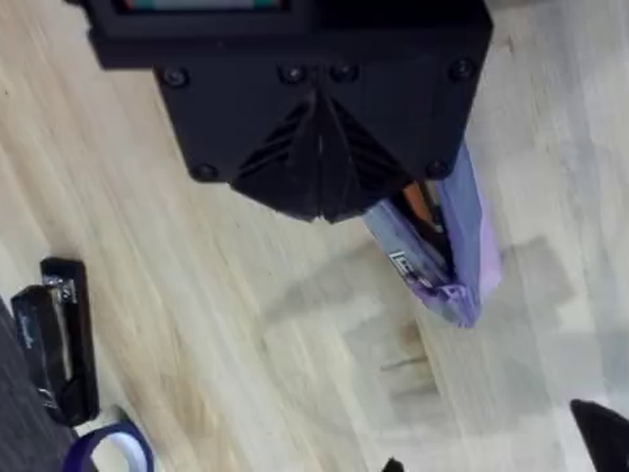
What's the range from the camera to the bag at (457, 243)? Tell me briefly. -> Close to 29.0 cm.
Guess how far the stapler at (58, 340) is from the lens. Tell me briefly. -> About 46.0 cm from the camera.
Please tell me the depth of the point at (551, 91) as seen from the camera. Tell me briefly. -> Estimated at 33.7 cm.
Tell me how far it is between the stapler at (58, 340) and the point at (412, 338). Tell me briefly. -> ~33.3 cm
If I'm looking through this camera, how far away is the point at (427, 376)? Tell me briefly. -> Depth: 43.1 cm.
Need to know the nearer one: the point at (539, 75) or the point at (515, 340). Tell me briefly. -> The point at (539, 75) is closer.
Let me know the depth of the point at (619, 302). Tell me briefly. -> The camera is 37.4 cm from the point at (619, 302).
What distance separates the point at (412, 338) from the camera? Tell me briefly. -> About 42.2 cm.
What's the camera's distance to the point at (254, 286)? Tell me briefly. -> 43.8 cm or so.
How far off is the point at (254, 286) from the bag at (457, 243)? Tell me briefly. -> Approximately 20.9 cm.
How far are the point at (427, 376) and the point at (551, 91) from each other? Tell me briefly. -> Looks like 25.7 cm.
